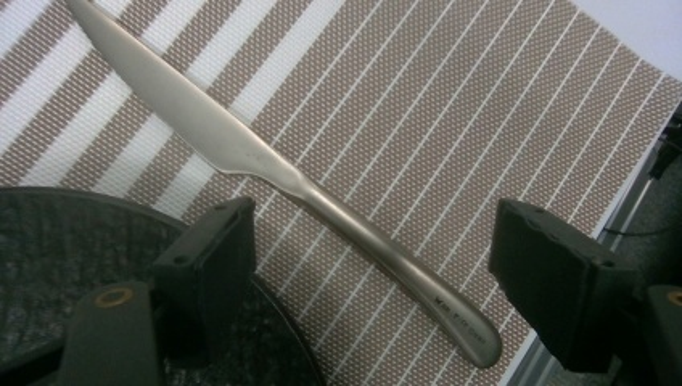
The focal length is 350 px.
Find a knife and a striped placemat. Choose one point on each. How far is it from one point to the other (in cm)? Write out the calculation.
Knife: pixel (266, 164), depth ≈ 14.8 cm
Striped placemat: pixel (483, 121), depth ≈ 16.3 cm
Difference in the image plane ≈ 10.0 cm
Depth difference = 16.3 - 14.8 = 1.5 cm
Total distance = √(difference in the image plane² + depth difference²) = √(10.0² + 1.5²) = 10.1 cm
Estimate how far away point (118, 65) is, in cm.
14.3
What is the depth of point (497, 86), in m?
0.164
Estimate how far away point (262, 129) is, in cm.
15.0
